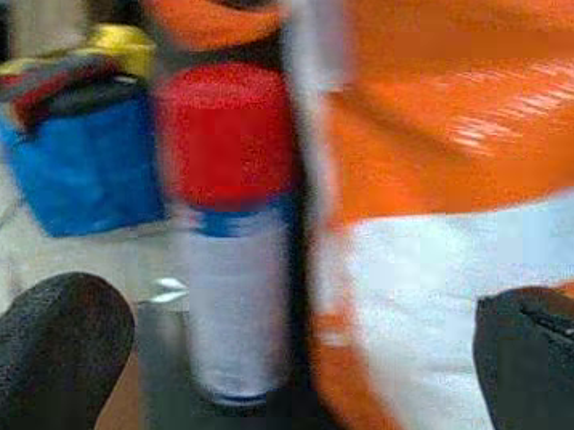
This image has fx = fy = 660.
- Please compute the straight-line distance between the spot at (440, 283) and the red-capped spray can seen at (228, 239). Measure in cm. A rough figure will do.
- 13 centimetres
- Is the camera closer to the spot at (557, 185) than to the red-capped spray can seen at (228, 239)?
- yes
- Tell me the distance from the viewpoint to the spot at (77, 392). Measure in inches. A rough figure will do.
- 3 inches
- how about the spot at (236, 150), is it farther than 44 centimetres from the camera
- no
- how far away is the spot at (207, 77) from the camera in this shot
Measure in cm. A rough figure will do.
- 33 centimetres
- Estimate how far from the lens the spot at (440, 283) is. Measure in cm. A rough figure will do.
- 25 centimetres
